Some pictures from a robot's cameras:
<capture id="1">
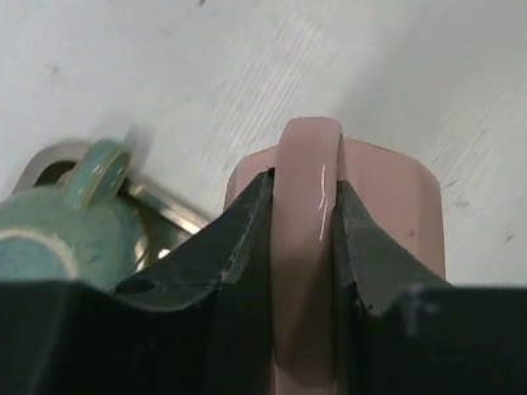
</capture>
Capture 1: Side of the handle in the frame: left.
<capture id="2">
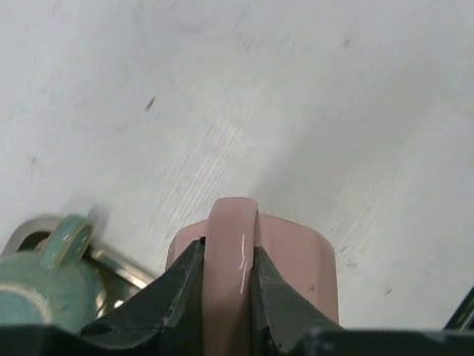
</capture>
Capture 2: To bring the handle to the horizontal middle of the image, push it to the right.
